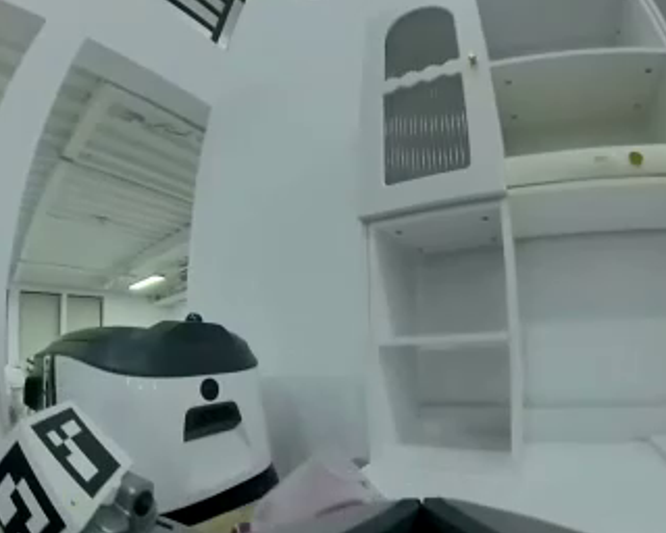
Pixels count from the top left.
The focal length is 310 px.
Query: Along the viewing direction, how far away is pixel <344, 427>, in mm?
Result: about 878 millimeters
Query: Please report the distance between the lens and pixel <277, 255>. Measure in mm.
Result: about 1182 millimeters
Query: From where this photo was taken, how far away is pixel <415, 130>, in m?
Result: about 0.635 meters
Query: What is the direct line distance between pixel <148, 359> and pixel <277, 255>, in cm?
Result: about 61.8 centimeters
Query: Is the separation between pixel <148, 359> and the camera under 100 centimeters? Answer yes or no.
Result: yes
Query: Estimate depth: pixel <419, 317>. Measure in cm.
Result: about 78.8 centimeters
